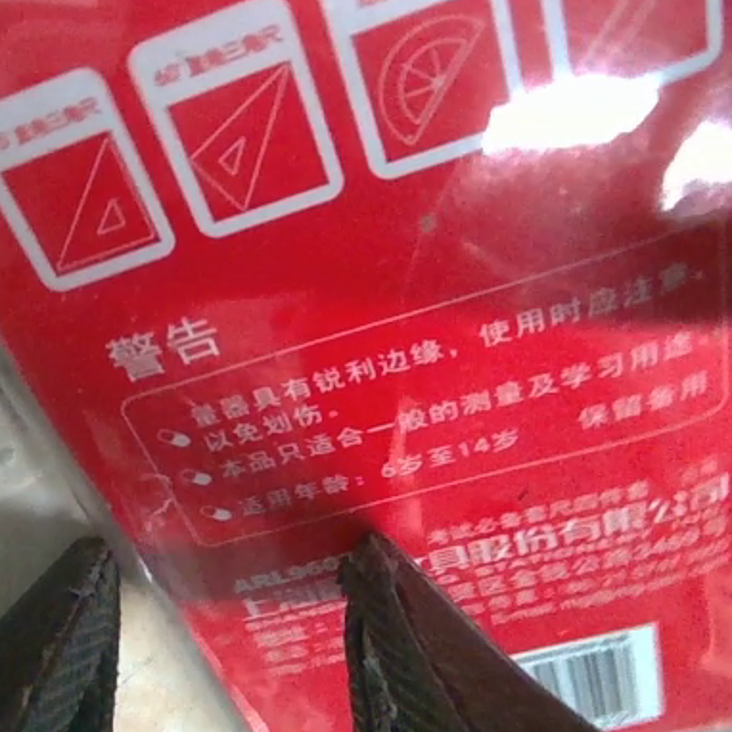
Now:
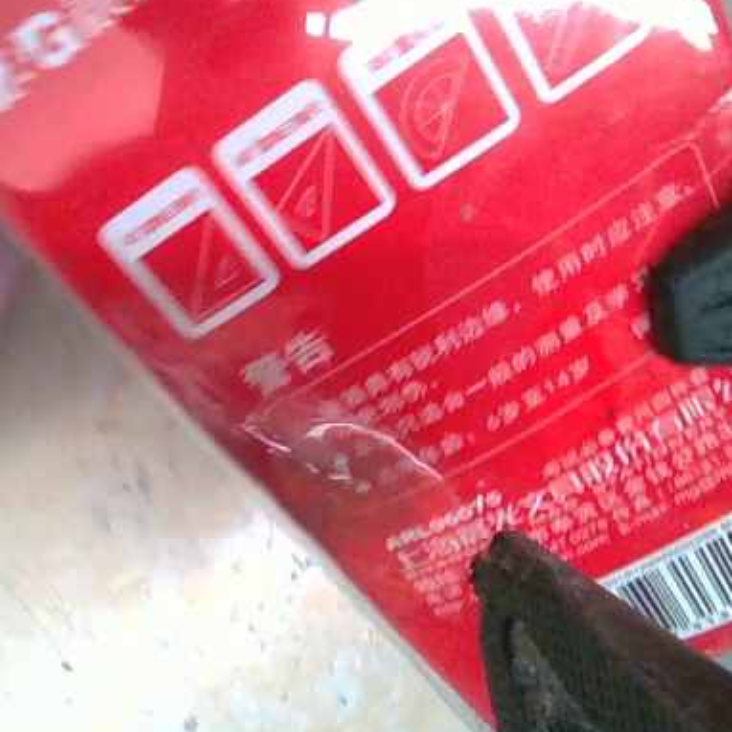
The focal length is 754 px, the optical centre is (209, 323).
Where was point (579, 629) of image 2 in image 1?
on the gripper
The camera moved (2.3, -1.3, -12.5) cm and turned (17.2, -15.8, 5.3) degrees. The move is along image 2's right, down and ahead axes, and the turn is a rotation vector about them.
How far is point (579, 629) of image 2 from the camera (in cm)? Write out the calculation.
In image 1: it moves with the camera, so can't triangulate
Estimated depth ≈ 6.9 cm
